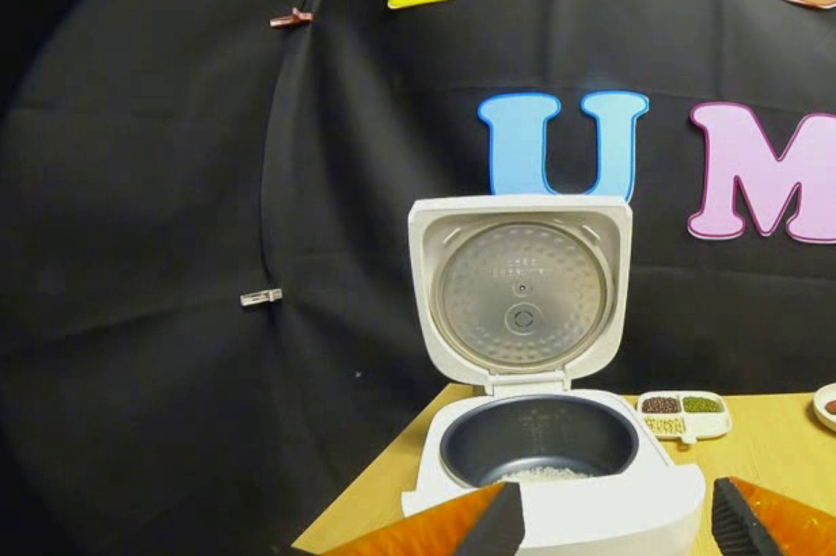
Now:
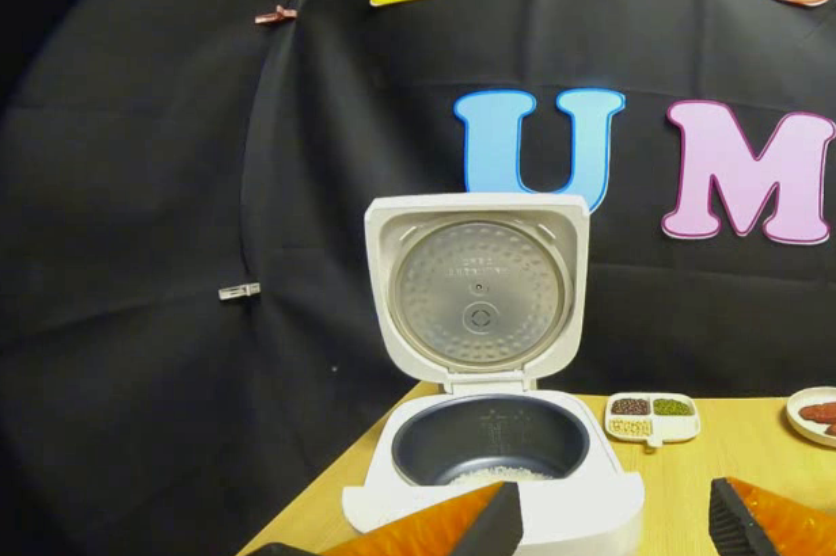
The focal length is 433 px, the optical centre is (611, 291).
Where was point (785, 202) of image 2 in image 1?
[806, 202]
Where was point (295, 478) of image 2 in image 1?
[321, 484]
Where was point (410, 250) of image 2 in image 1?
[454, 252]
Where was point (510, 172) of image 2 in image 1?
[536, 175]
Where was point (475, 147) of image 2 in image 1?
[500, 150]
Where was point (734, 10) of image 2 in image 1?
[751, 12]
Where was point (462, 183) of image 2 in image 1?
[488, 186]
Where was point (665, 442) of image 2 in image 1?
[698, 439]
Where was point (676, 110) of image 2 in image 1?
[699, 112]
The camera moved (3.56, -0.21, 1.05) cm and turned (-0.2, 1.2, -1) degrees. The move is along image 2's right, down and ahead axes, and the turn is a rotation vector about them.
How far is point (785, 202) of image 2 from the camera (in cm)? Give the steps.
Match in image 1: (806, 202)
Lens distortion: too large to triangulate
Estimated depth ≈ 78.2 cm
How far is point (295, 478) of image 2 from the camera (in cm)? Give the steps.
Match in image 1: (321, 484)
Lens distortion: too large to triangulate
Estimated depth ≈ 76.8 cm
